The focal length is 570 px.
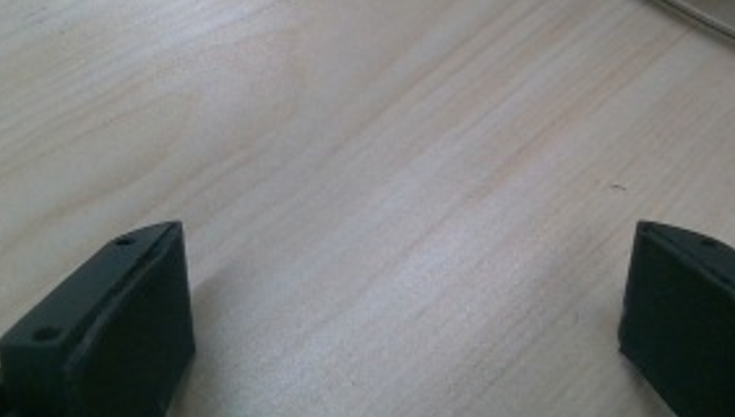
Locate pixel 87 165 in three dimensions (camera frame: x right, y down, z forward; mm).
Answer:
(-61, -9, 122)

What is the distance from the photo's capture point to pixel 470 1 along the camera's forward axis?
15.0 centimetres

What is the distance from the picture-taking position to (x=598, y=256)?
0.375ft

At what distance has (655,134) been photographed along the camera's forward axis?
130mm

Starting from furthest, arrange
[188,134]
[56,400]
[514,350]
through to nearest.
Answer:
1. [188,134]
2. [514,350]
3. [56,400]

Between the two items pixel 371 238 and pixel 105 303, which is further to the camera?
pixel 371 238

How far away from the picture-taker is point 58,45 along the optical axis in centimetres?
13.9

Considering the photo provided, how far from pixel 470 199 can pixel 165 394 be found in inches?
2.79

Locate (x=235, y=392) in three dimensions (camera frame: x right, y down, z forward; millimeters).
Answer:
(-23, 33, 99)

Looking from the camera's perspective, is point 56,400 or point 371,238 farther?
point 371,238

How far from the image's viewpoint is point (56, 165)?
0.398 ft

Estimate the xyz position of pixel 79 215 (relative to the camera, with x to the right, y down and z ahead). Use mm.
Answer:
(-60, 1, 116)

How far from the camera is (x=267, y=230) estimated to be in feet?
0.377

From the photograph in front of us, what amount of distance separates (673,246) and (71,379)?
0.079 metres

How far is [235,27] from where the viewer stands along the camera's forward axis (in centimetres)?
14.3

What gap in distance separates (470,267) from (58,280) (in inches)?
3.18

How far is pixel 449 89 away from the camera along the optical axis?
0.442 ft

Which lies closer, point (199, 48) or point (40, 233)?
point (40, 233)

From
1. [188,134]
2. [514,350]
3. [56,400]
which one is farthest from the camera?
[188,134]

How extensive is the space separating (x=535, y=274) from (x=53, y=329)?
0.277 feet

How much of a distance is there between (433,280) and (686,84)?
81 millimetres

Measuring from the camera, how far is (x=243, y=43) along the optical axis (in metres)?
0.141

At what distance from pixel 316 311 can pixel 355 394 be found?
0.056 feet
